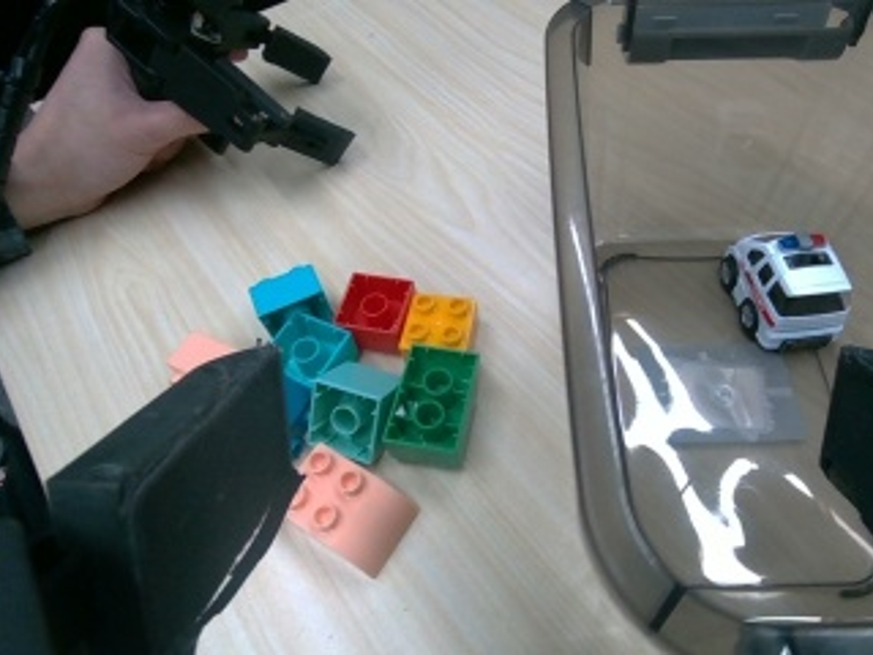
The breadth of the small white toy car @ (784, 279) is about 57 mm.
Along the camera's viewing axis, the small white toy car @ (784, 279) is 260 mm out.
